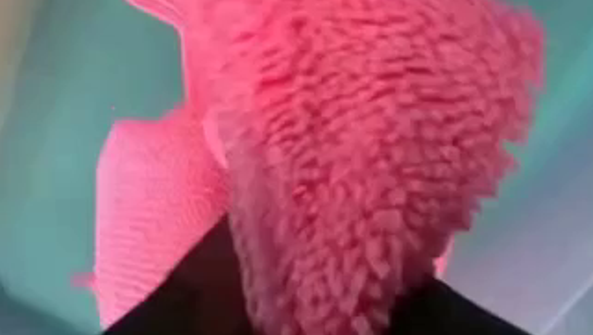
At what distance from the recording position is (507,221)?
23.1cm

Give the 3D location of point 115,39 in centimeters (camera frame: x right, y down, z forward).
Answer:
(-6.5, -4.6, 20.5)

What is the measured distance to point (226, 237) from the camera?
8.5 centimetres

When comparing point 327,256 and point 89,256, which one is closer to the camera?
point 327,256

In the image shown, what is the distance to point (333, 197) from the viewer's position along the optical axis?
7.6 cm

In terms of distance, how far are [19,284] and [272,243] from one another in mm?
220

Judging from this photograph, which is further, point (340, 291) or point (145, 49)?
point (145, 49)

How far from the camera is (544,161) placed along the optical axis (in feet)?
0.723

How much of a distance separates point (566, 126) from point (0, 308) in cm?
23.5

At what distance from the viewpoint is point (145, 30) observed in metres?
0.203

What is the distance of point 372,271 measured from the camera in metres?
0.075

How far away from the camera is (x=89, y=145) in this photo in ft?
0.736

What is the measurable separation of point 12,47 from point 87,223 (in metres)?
0.077

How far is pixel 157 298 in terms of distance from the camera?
68 millimetres

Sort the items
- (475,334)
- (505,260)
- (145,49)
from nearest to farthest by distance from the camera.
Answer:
(475,334) < (145,49) < (505,260)

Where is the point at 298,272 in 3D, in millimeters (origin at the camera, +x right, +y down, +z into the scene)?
(0, 12, 73)
